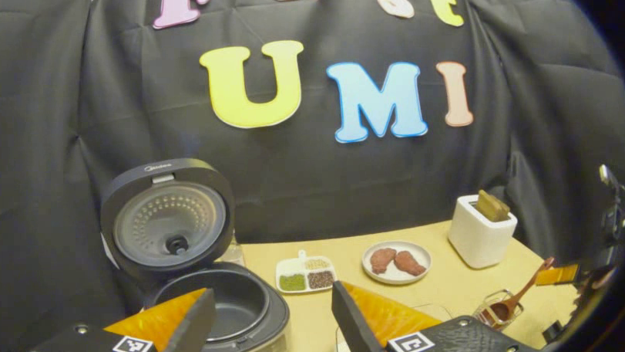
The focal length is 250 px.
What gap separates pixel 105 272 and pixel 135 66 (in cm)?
92.4

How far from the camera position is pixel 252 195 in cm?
82.6

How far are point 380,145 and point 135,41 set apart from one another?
3.471 ft

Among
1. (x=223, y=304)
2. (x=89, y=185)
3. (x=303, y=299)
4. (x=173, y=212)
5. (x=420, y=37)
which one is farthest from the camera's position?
(x=420, y=37)

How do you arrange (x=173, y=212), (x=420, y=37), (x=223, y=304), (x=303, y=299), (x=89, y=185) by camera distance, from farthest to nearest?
(x=420, y=37), (x=89, y=185), (x=303, y=299), (x=223, y=304), (x=173, y=212)

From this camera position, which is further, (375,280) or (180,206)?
(375,280)

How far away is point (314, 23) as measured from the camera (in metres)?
0.742

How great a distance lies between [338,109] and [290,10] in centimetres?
47.1

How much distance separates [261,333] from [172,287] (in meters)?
0.214

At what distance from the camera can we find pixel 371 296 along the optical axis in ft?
0.395

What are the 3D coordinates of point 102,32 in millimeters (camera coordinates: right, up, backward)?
(-841, 695, -558)

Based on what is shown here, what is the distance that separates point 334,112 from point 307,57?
0.802 feet

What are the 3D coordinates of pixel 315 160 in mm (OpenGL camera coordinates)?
(11, 59, -852)

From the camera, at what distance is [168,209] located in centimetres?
37.2

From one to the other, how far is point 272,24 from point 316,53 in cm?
20.7

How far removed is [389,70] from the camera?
0.813 metres

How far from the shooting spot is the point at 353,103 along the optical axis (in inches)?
32.96

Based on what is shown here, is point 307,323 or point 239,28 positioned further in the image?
point 239,28

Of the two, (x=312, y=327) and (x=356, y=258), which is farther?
(x=356, y=258)

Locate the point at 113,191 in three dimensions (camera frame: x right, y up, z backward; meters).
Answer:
(-0.281, -0.028, -0.267)

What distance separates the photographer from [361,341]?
0.266ft

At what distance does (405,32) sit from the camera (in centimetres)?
75.7

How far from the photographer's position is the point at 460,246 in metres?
0.674
